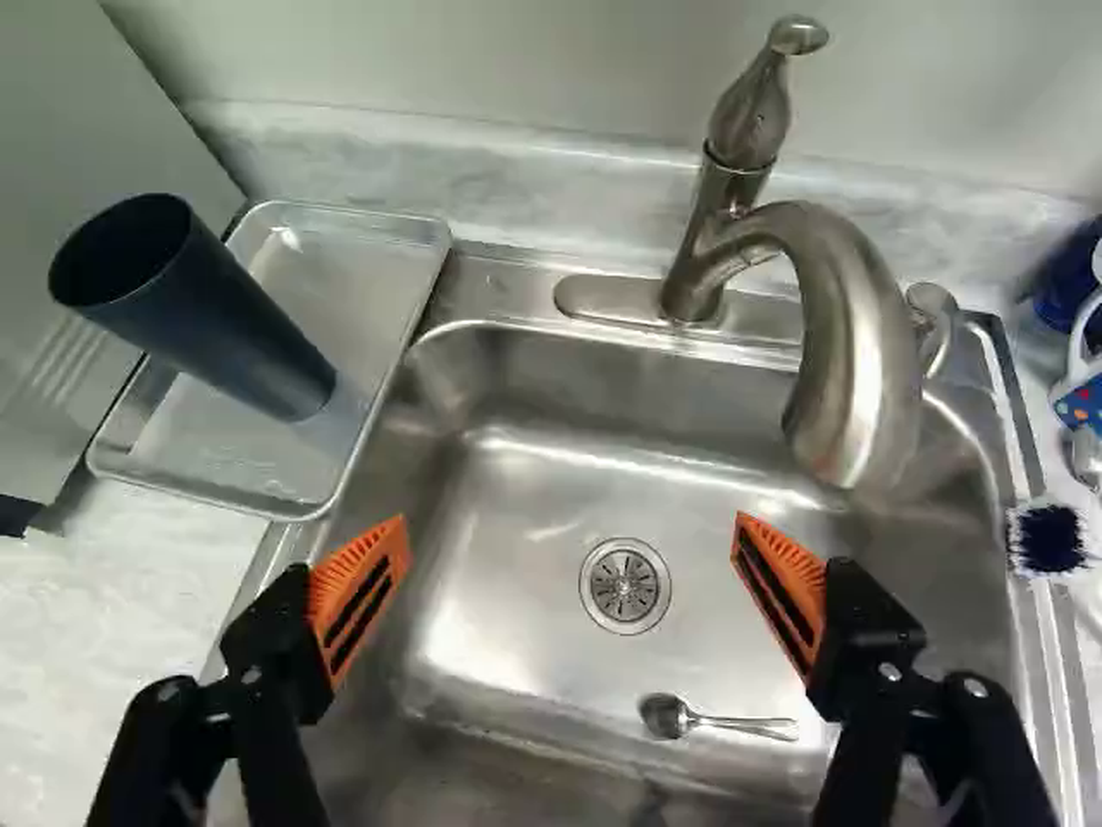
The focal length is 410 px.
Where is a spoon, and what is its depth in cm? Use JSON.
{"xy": [715, 719], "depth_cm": 45.2}
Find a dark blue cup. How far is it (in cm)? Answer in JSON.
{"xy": [216, 310], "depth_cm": 25.5}
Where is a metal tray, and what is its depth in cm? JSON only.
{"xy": [336, 240], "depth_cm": 45.9}
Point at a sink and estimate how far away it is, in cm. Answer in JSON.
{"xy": [517, 490], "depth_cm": 55.2}
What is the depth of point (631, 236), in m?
0.430
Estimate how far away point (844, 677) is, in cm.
11.0
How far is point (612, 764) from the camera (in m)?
0.426
